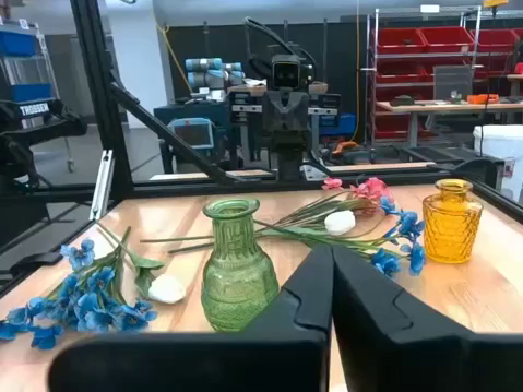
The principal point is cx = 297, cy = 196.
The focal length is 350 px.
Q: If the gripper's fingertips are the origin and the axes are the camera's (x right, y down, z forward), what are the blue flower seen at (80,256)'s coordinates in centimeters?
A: (-22.4, 3.9, 23.4)
